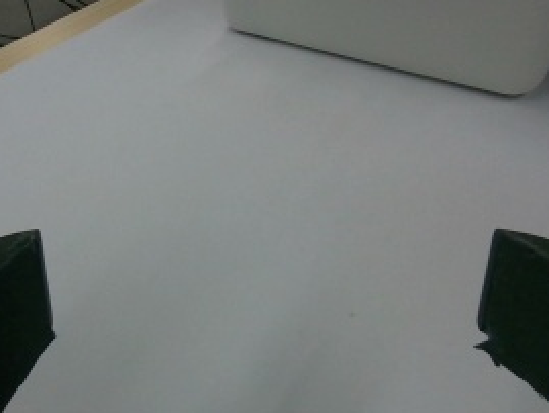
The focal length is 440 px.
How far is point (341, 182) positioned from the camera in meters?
0.275

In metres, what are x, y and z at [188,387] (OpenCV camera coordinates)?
(-0.036, 0.076, 0.181)

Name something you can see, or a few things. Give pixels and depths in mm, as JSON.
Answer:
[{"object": "white bin", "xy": [409, 19], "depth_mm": 330}]

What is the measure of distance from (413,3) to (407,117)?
79mm

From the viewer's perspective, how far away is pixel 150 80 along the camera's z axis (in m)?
0.362

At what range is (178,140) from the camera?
0.303 m

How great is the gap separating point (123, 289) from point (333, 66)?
0.259 metres

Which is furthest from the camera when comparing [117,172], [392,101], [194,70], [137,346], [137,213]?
[194,70]

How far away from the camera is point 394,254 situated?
0.237 m

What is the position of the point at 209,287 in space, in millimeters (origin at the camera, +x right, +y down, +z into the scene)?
(-33, 40, 217)

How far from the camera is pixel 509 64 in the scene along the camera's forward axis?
31.8 cm

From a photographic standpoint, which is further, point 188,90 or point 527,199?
point 188,90

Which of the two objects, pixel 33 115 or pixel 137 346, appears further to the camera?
pixel 33 115

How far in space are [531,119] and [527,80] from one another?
0.088 feet

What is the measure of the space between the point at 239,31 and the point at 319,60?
0.305ft

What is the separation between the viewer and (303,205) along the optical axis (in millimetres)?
260

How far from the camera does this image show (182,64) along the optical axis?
0.381 m

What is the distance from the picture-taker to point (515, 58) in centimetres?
31.4
